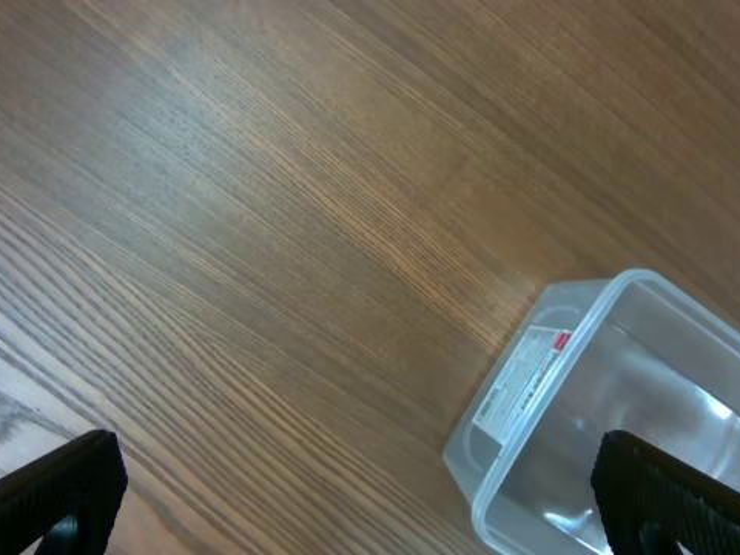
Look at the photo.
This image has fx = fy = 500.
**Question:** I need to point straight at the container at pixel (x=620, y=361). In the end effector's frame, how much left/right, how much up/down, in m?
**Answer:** 0.203 to the right; 0.160 down

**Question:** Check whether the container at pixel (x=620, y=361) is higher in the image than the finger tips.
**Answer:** yes

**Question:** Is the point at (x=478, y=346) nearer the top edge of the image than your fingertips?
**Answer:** yes

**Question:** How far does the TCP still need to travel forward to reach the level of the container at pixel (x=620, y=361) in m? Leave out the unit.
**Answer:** 0.256

